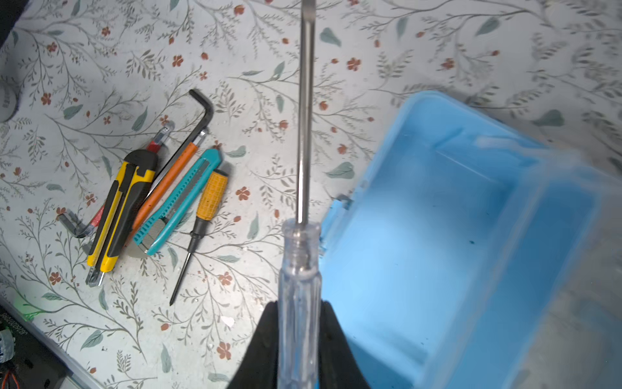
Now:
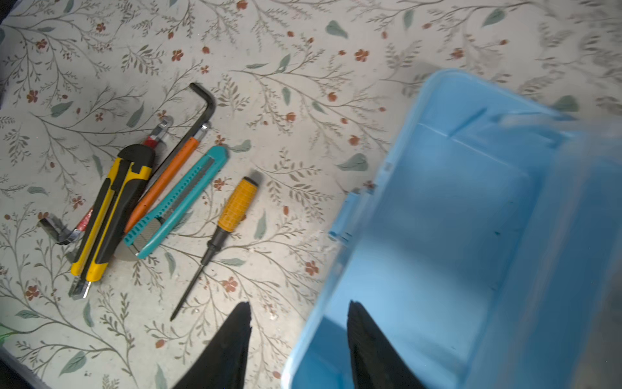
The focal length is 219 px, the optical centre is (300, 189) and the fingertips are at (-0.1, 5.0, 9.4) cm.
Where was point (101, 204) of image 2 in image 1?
[111, 204]
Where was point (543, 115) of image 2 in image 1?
[513, 140]
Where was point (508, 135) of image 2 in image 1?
[483, 152]
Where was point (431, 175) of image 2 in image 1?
[412, 185]
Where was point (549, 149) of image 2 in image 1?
[520, 167]
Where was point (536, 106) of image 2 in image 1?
[508, 131]
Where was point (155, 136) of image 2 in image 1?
[158, 141]
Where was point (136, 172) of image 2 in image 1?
[141, 175]
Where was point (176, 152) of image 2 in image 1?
[177, 156]
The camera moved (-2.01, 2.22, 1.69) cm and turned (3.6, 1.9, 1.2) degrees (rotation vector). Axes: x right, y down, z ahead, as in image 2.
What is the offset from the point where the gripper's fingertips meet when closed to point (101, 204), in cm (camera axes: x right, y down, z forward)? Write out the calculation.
Match in image 1: (111, 204)
Lens distortion: small
Without the rotation = (111, 204) rotated by (-3.6, -1.9, -1.2) degrees = (97, 223)
Shift in y = 223 - 204 = 19 px
Pixels from centre = 223 - 189 = 34 px
Depth = (focal length × move down - pixels from centre × move ahead) / shift = (219 × 2.22 - 34 × 1.69) / 19 = (486.18 - 57.46) / 19 = 428.72 / 19 = 22.6 cm
Right of the camera ≈ -20.6 cm
Down from the camera ≈ 1.4 cm
From the fingertips = (right, down, depth) - fingertips = (-20.6, 1.4, 22.6) - (-0.1, 5.0, 9.4) = (-20.5, -3.6, 13.2) cm
Would closing now pinch that exact spot? no
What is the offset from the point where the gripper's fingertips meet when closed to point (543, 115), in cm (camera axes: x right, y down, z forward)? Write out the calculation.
Match in image 1: (513, 140)
Lens distortion: small
Without the rotation = (513, 140) rotated by (-3.6, -1.9, -1.2) degrees = (496, 151)
Shift in x = 496 - 543 = -47 px
Pixels from centre = 496 - 300 = 196 px
Depth = (focal length × move right - pixels from centre × move ahead) / shift = (219 × (-2.01) - 196 × 1.69) / (-47) = (-440.19 - 331.24) / (-47) = -771.43 / (-47) = 16.4 cm
Right of the camera ≈ 18.3 cm
Down from the camera ≈ -5.2 cm
From the fingertips = (right, down, depth) - fingertips = (18.3, -5.2, 16.4) - (-0.1, 5.0, 9.4) = (18.4, -10.2, 7.0) cm
Would closing now pinch that exact spot? no
